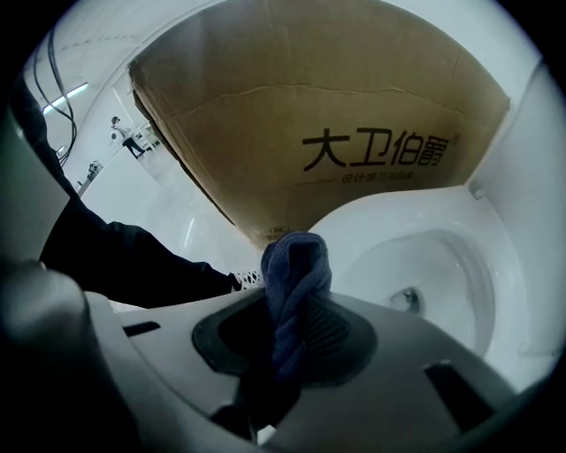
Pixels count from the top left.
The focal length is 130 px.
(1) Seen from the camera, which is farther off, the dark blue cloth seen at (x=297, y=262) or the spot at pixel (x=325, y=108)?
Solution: the spot at pixel (x=325, y=108)
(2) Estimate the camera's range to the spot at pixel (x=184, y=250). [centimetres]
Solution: 69.9 cm
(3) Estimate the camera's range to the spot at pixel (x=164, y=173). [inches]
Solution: 48.5 in
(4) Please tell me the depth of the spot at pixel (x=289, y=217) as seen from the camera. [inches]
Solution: 15.1 in
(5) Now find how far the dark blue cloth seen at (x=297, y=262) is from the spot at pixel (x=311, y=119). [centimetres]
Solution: 20.6 cm
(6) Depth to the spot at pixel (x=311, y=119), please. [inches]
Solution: 6.8 in
